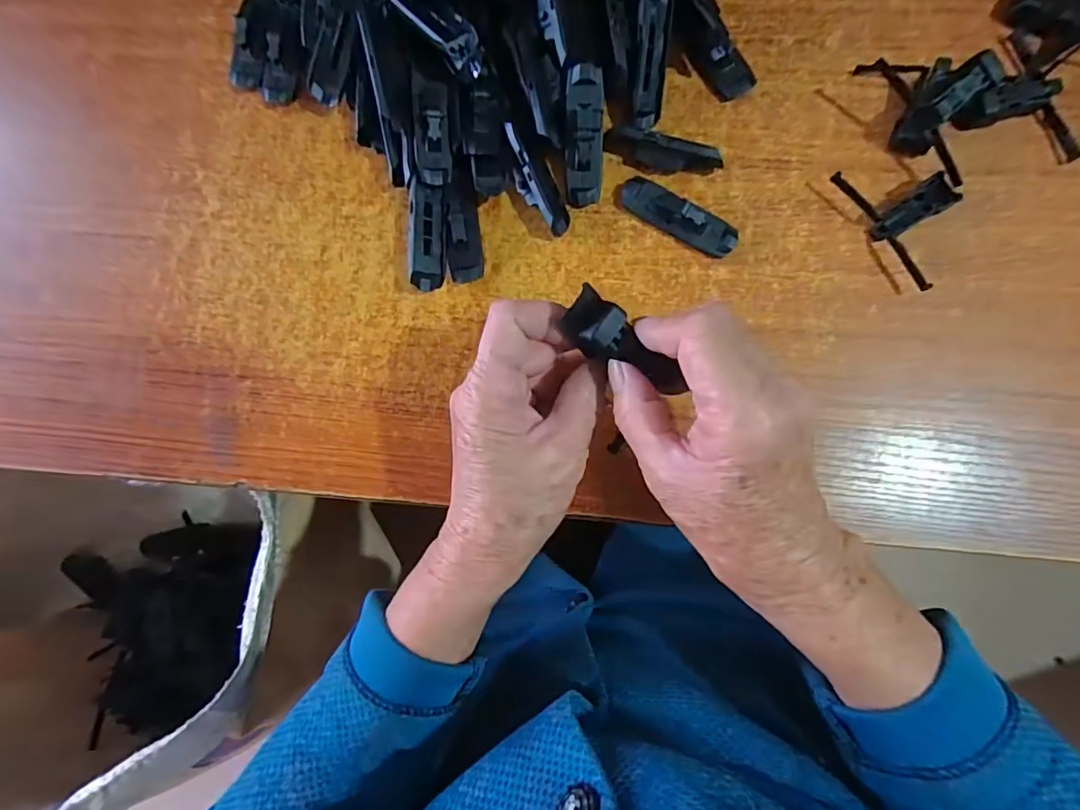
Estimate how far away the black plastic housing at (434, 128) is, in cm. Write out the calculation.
Edge pixels: (427, 78), (435, 186)
Physical span ≈ 6.5 cm
Span in pixels = √((435 - 427)² + (186 - 78)²) = 108 px
Focal length ≈ 510 px
Depth = focal length × physical span / span in pixels = 510 × 6.5 / 108 = 30.7 cm
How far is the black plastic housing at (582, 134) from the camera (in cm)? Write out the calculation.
Edge pixels: (585, 62), (583, 207)
Physical span ≈ 8.6 cm
Span in pixels = √((585 - 583)² + (207 - 62)²) = 145 px
Depth = focal length × physical span / span in pixels = 510 × 8.6 / 145 = 30.2 cm
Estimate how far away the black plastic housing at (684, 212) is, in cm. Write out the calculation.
Edge pixels: (620, 186), (734, 249)
Physical span ≈ 7.9 cm
Span in pixels = √((734 - 620)² + (249 - 186)²) = 130 px
Depth = focal length × physical span / span in pixels = 510 × 7.9 / 130 = 31.0 cm
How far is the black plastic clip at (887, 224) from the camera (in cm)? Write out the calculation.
Edge pixels: (842, 193), (961, 193)
Physical span ≈ 7.0 cm
Span in pixels = 961 - 842 = 119 px
Depth = focal length × physical span / span in pixels = 510 × 7.0 / 119 = 30.0 cm
